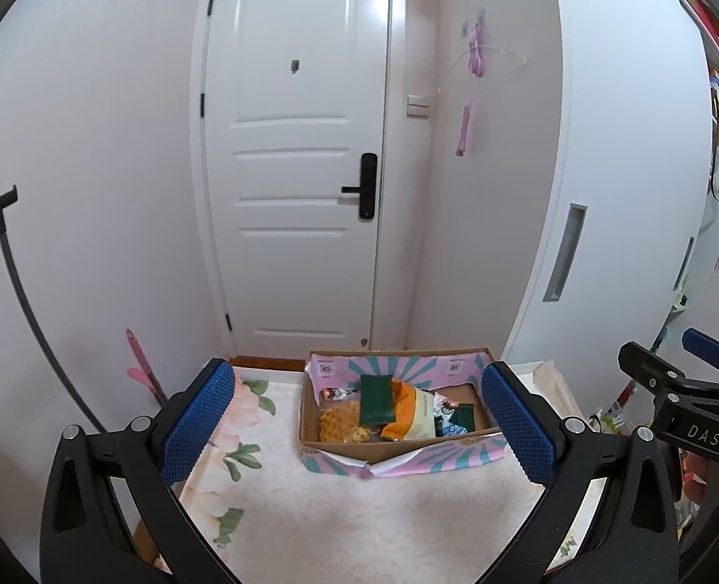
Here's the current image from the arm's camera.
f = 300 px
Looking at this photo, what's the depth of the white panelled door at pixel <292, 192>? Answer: 112.8 cm, roughly.
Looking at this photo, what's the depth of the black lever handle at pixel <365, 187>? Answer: 111.2 cm, roughly.
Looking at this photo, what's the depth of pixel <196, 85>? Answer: 82.8 cm, roughly.
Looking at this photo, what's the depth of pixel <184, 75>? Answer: 75.6 cm, roughly.
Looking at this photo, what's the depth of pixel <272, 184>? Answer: 110.6 cm, roughly.
